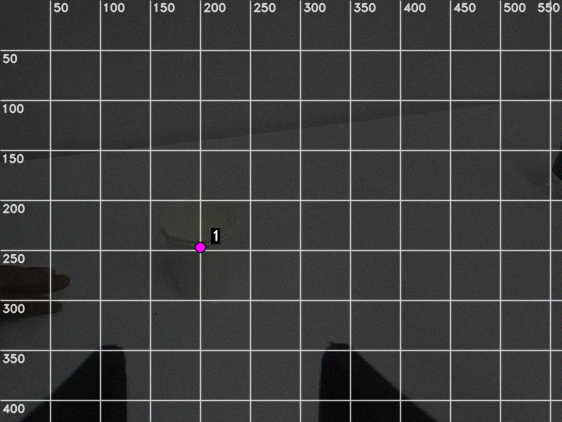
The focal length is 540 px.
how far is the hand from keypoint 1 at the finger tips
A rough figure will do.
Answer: 363mm
